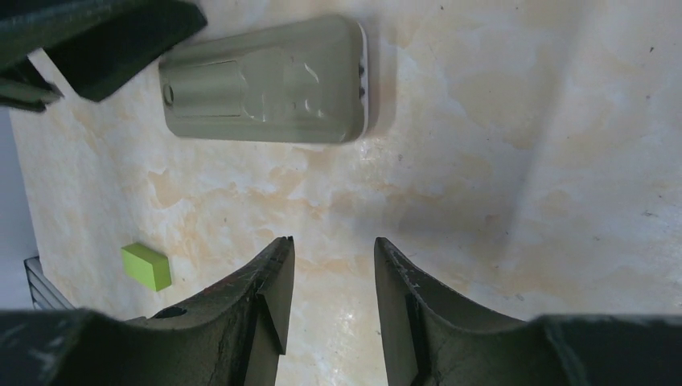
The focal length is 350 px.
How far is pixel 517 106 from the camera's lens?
11.6 cm

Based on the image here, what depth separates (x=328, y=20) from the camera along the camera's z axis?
0.136 meters

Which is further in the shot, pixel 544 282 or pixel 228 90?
pixel 228 90

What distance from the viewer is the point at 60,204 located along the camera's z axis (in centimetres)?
38.8

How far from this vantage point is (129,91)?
0.250 m

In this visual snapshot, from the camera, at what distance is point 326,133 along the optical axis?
0.141 m

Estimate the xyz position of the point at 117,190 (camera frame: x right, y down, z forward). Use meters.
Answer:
(-0.195, -0.004, 0.299)

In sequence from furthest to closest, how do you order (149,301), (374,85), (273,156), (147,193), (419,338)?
(149,301) → (147,193) → (273,156) → (374,85) → (419,338)

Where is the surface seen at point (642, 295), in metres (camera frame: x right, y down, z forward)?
(0.096, 0.032, 0.109)

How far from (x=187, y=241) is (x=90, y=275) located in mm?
225

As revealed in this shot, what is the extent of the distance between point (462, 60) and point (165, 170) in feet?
0.699

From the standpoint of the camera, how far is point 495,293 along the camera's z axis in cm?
13.5

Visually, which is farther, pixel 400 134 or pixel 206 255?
pixel 206 255

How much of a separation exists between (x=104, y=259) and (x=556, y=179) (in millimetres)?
403

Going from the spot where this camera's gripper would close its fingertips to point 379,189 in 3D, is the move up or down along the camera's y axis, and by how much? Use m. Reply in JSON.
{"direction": "up", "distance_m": 0.023}

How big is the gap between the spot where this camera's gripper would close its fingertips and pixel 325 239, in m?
0.030

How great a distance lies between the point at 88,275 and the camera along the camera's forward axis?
15.46 inches

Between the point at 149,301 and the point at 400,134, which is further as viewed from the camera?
the point at 149,301

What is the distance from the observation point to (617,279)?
0.112 metres

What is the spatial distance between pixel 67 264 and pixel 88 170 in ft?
0.597

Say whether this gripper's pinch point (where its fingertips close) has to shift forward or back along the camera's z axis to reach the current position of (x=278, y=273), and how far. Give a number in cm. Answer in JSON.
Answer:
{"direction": "back", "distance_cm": 4.3}

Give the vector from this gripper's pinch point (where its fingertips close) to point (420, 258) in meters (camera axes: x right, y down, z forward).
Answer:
(0.038, 0.007, 0.001)

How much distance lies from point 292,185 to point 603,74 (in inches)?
5.30

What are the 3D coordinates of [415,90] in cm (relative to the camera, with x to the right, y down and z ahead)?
(2.9, -4.1, 13.4)

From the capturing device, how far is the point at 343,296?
0.180 metres

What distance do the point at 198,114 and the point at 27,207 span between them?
512mm

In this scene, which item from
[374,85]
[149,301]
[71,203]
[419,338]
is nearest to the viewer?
[419,338]
